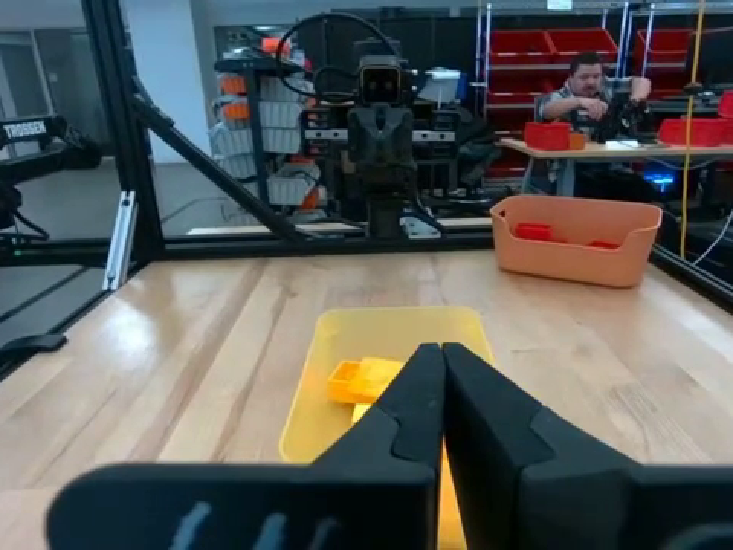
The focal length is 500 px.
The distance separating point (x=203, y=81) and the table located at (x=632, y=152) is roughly 3.48 meters.
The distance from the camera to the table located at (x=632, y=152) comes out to 2.30 meters.
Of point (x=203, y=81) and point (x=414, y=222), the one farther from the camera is point (x=203, y=81).
